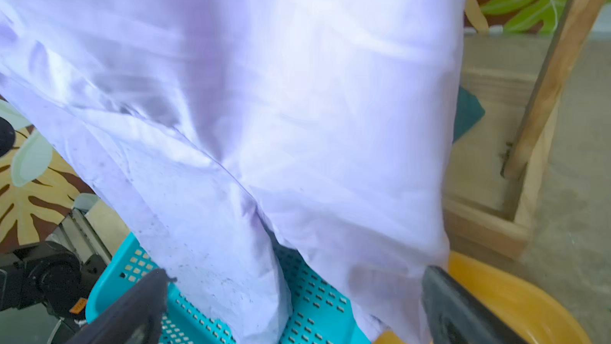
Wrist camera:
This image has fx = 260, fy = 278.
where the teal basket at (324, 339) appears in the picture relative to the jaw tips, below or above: Below.
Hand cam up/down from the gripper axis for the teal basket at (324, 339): Down.
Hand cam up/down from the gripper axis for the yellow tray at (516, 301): Down.
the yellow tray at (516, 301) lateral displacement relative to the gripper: Right 21.3 centimeters.
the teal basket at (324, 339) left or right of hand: Right.
